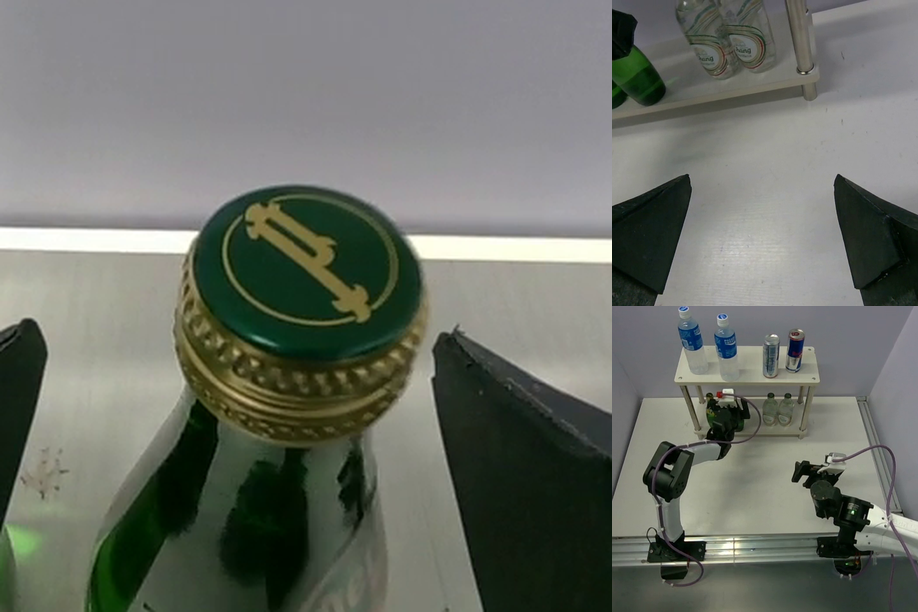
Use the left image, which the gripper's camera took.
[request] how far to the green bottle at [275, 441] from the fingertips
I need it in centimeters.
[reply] 6.7 centimeters
